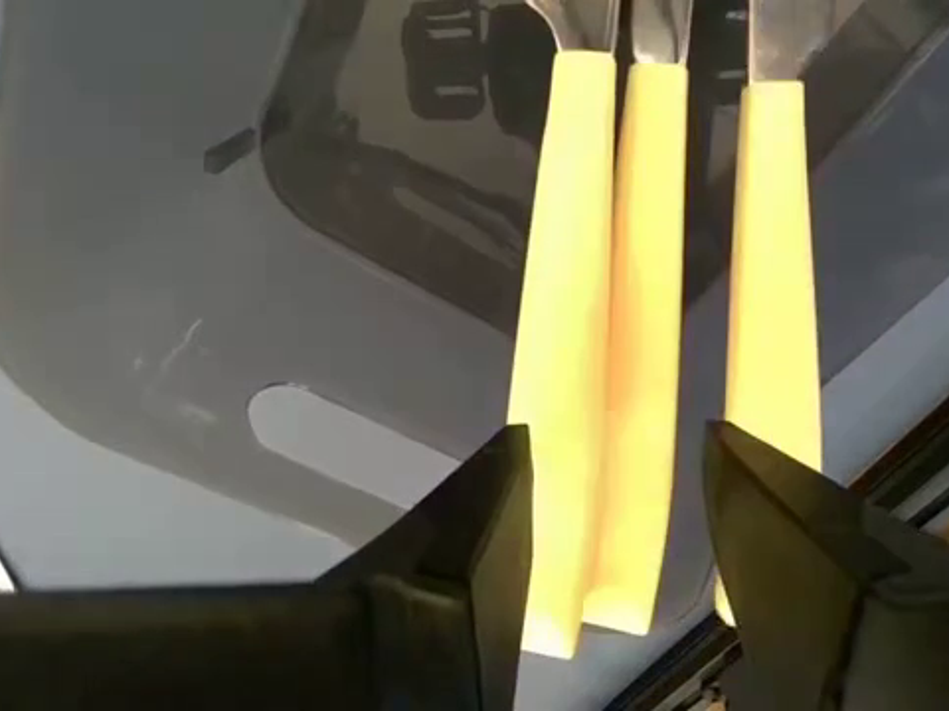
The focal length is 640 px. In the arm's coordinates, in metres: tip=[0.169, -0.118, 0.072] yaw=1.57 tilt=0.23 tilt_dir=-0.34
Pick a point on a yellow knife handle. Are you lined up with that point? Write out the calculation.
Yellow knife handle: at (645, 303)
Where the gripper would land: (609, 466)
Error right in the image ≈ 0.005 m
Error up in the image ≈ 0.023 m
Image right, in the arm's axes = (cos(yaw), sin(yaw)) = (cos(1.57), sin(1.57)) = (0.001, 1.000)
Image up, in the arm's axes = (-sin(yaw), cos(yaw)) = (-1.000, 0.001)
Move = error right · image right + error up · image up = 0.005 · (0.001, 1.000) + 0.023 · (-1.000, 0.001) = (-0.023, 0.005) m
Target = tip + move = (0.169, -0.118) + (-0.023, 0.005) = (0.146, -0.113) m
Length of the move = √((-0.023)² + 0.005²) = 0.024 m
Lined up (within 0.02 m)? 0.024 ≥ 0.02, so no
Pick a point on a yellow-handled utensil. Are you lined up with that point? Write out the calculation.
Yellow-handled utensil: at (774, 342)
Where the gripper would land: (609, 466)
Error right in the image ≈ 0.028 m
Error up in the image ≈ 0.017 m
Image right, in the arm's axes = (cos(yaw), sin(yaw)) = (cos(1.57), sin(1.57)) = (0.001, 1.000)
Image up, in the arm's axes = (-sin(yaw), cos(yaw)) = (-1.000, 0.001)
Move = error right · image right + error up · image up = 0.028 · (0.001, 1.000) + 0.017 · (-1.000, 0.001) = (-0.017, 0.028) m
Target = tip + move = (0.169, -0.118) + (-0.017, 0.028) = (0.152, -0.090) m
Length of the move = √((-0.017)² + 0.028²) = 0.033 m
Lined up (within 0.02 m)? 0.033 ≥ 0.02, so no
